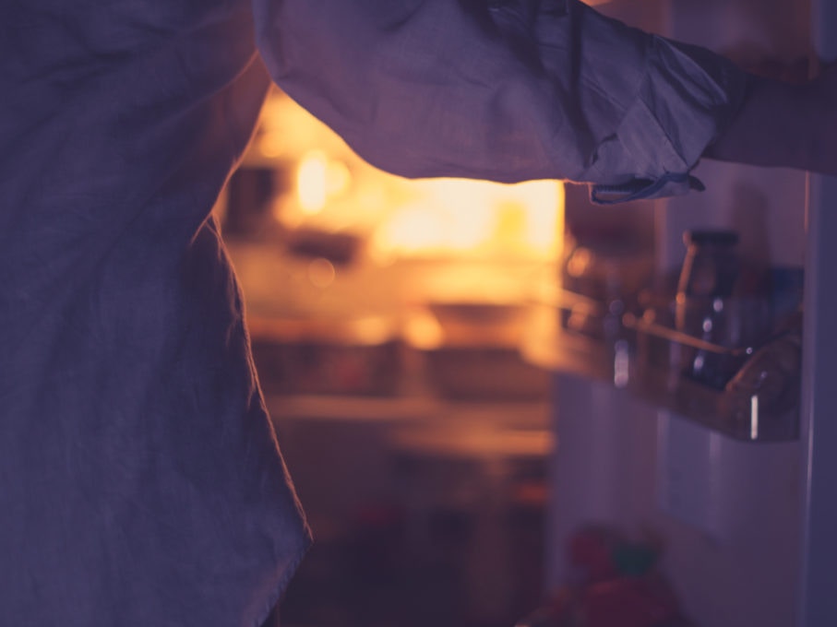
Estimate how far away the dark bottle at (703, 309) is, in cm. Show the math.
Endpoints: (708, 229), (708, 385)
Real size ~ 16.3 cm
Size in pixels = 385 - 229 = 156 px
Focal length ~ 800 px
Depth = focal length * real size / size in pixels = 800 * 16.3 / 156 = 83.6 cm
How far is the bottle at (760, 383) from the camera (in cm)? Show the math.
Endpoints: (798, 309), (784, 438)
Real size ~ 11.7 cm
Size in pixels = sqrt((798 - 784)**2 + (438 - 309)**2) = 130 px
Depth = focal length * real size / size in pixels = 800 * 11.7 / 130 = 72.0 cm
